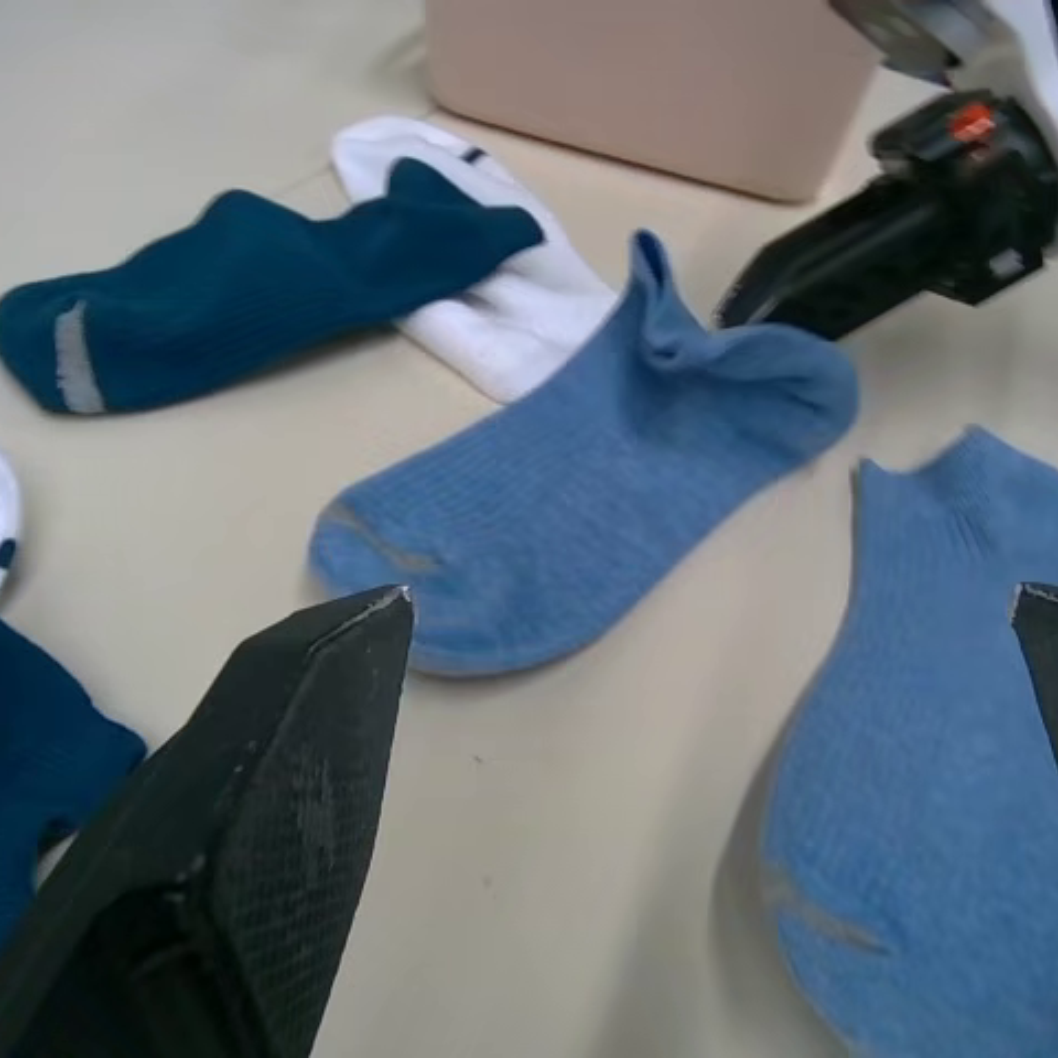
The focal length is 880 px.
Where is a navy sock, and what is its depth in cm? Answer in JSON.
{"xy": [252, 285], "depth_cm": 28.5}
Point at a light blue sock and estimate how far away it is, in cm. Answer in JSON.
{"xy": [527, 530], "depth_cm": 25.2}
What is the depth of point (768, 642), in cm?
24.5
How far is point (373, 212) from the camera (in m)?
0.335
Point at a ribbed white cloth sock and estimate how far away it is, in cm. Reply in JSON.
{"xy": [516, 325], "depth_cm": 32.3}
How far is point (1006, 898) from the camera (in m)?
0.195
